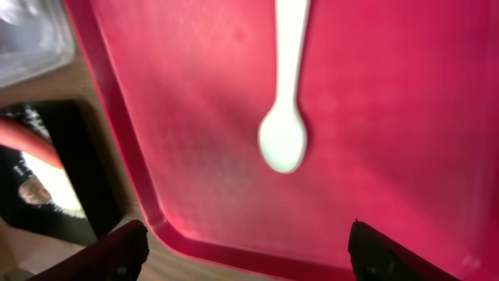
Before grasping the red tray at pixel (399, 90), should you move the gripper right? yes
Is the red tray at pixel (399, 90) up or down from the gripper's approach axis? up
